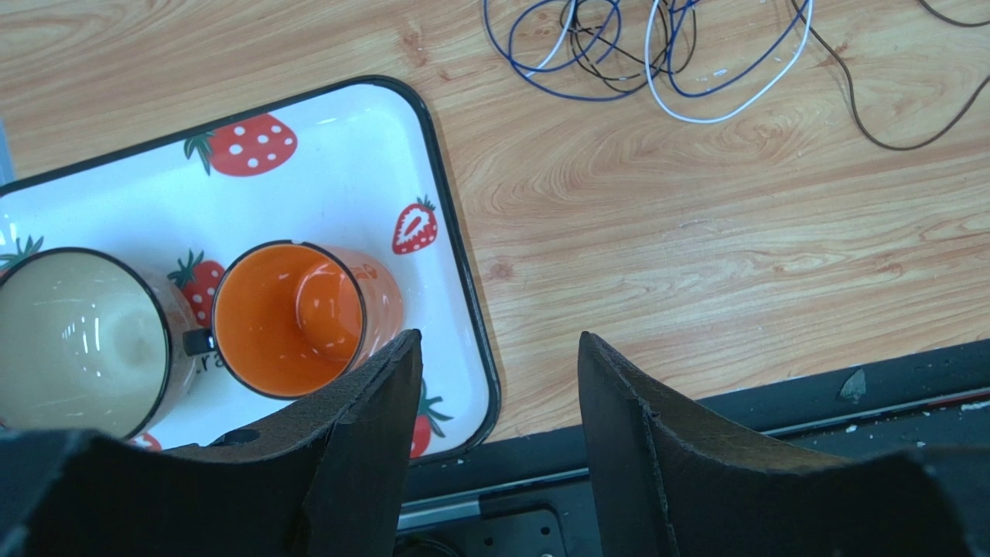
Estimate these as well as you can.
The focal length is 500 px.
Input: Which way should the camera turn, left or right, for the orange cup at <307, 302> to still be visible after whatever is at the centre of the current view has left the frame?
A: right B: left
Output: B
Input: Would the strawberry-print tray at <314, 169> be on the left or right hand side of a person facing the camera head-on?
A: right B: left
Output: A
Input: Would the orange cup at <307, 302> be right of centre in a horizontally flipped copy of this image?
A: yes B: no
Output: A
